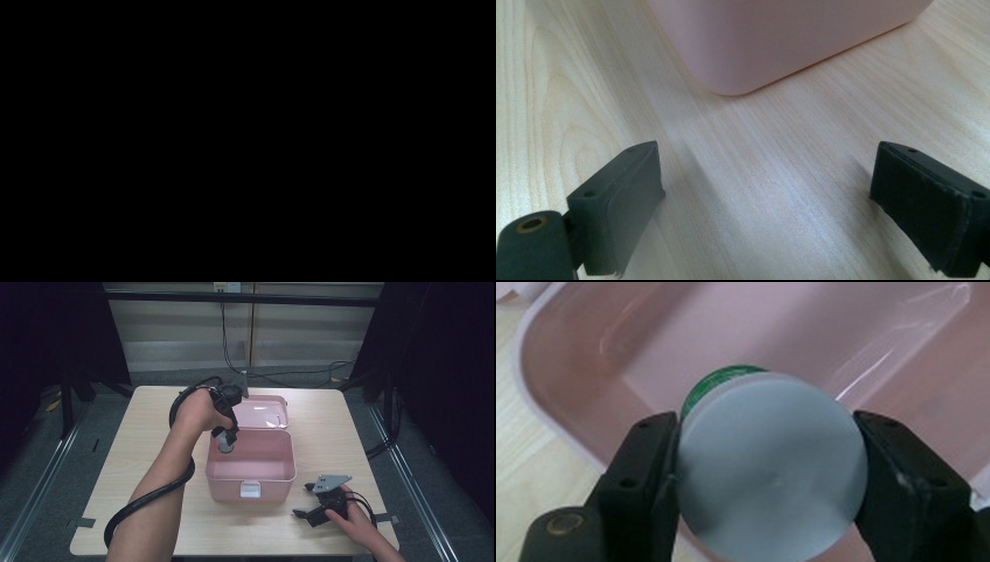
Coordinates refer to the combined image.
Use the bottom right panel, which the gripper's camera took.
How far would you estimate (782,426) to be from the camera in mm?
91

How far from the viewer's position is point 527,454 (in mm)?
273

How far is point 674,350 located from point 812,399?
194 mm

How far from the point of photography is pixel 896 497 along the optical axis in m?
0.081

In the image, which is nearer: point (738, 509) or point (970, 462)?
point (738, 509)

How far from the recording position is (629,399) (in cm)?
26.8

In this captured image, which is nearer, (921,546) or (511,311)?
(921,546)

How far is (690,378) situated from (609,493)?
0.683ft

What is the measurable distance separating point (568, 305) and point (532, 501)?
169 millimetres

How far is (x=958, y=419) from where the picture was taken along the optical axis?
210 mm

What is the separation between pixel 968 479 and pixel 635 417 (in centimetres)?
17.3

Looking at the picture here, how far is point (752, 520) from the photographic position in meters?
0.093

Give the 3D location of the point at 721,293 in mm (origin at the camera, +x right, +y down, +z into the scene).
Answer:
(-13, -78, 269)

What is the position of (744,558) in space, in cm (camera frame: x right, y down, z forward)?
(0.0, 2.9, 9.5)

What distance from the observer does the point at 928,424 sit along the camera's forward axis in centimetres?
22.6

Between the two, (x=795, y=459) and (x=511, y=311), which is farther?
(x=511, y=311)

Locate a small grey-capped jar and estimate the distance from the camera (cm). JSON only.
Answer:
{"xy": [770, 471], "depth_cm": 9.2}

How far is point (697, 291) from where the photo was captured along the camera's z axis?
266mm
